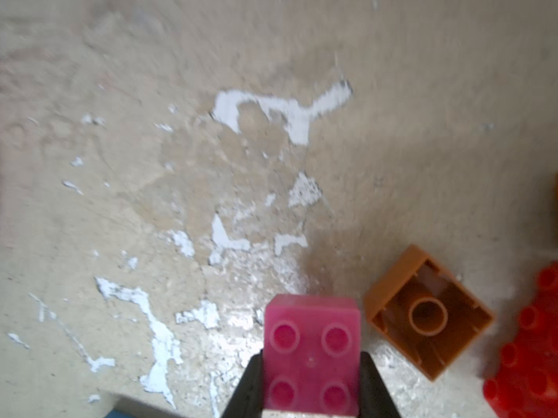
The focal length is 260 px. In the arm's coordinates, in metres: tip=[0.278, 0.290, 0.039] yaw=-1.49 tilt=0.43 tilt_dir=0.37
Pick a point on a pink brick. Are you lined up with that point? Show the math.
Pink brick: at (311, 330)
Spot straight below the gripper: (307, 369)
Gap right in the image ≈ 0.003 m
Gap up in the image ≈ 0.018 m
Image right, in the arm's axes = (cos(yaw), sin(yaw)) = (cos(-1.49), sin(-1.49)) = (0.081, -0.997)
Image up, in the arm's axes = (-sin(yaw), cos(yaw)) = (0.997, 0.081)
Move = gap right · image right + gap up · image up = 0.003 · (0.081, -0.997) + 0.018 · (0.997, 0.081) = (0.018, -0.002) m
Goal = tip + move = (0.278, 0.290) + (0.018, -0.002) = (0.296, 0.288) m
Length of the move = √(0.018² + (-0.002)²) = 0.018 m
Lined up (within 0.02 m)? 0.018 < 0.02, so yes
